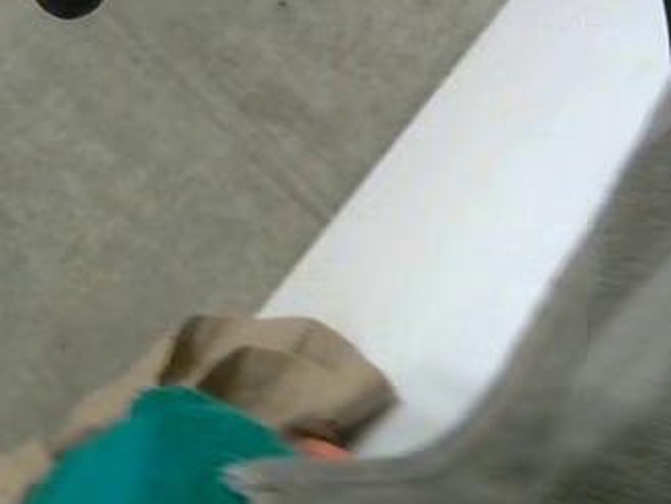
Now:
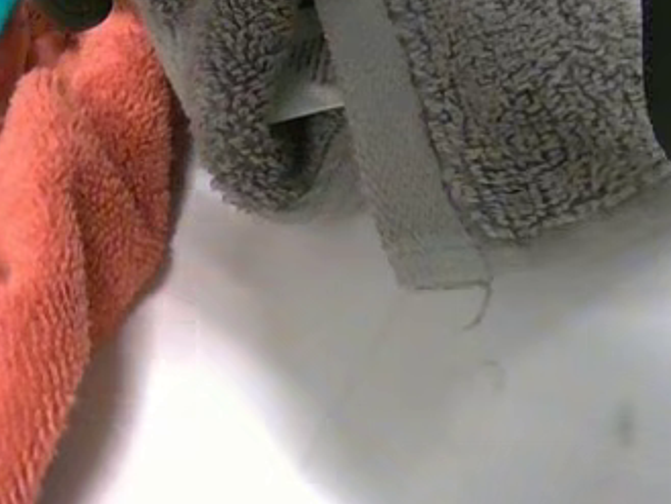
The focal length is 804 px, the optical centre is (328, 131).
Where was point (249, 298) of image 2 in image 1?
out of view
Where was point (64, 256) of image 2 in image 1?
out of view
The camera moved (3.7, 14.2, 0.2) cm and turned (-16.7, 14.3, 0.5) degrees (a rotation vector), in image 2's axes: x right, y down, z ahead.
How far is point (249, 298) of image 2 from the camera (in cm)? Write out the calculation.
Match in image 1: out of view, so can't triangulate
Estimated depth ≈ 19.7 cm
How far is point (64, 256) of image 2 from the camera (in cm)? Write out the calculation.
Match in image 1: out of view, so can't triangulate
Estimated depth ≈ 18.2 cm
